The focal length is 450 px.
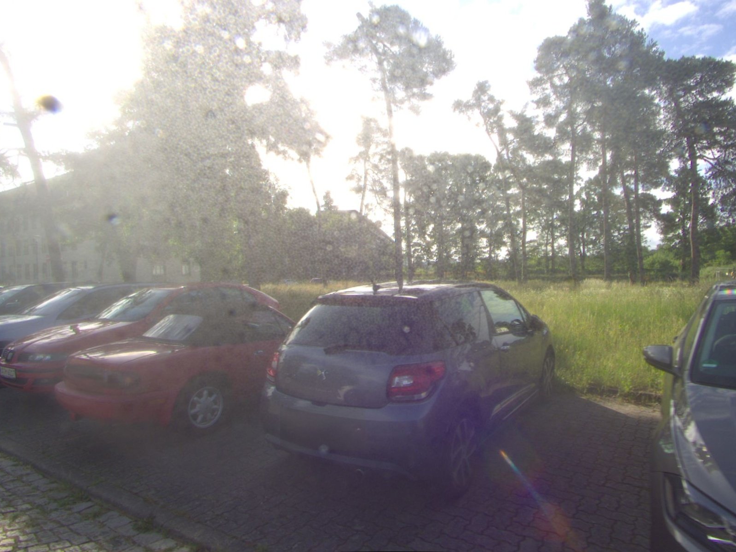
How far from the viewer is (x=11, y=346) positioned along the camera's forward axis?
6.05 m

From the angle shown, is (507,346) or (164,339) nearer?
(507,346)

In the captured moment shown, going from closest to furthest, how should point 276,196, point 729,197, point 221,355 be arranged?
point 221,355 → point 276,196 → point 729,197

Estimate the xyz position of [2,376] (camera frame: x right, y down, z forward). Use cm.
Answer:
(-475, 126, 612)

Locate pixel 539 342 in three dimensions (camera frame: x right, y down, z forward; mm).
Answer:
(1838, 677, 4722)

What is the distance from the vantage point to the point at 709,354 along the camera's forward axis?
7.81 ft

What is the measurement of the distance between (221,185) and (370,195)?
47787 mm

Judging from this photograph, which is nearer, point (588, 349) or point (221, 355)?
point (221, 355)

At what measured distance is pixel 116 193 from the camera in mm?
16674

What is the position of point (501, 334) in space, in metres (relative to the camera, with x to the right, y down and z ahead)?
(1.17, 0.49, 3.88)

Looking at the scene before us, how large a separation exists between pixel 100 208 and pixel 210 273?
15.7 m

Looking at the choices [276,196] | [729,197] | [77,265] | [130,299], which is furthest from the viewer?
[77,265]

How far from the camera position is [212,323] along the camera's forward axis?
193 inches

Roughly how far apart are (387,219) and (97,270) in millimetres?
37388

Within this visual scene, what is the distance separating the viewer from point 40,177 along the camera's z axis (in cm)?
2775

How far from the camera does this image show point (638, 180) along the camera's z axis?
128ft

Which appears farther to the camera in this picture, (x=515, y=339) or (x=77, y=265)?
(x=77, y=265)

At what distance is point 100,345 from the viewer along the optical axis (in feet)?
16.8

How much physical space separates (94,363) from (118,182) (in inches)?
435

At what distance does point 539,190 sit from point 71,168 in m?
49.9

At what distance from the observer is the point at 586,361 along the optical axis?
6.10 metres

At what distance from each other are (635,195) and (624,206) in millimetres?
2235

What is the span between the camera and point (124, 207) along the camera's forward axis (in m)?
30.0
